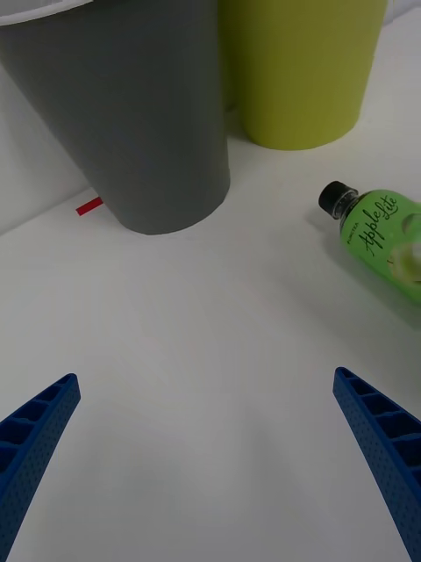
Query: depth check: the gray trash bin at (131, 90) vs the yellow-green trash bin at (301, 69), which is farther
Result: The yellow-green trash bin.
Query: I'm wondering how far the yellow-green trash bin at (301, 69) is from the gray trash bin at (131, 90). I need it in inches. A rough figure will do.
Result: 8 inches.
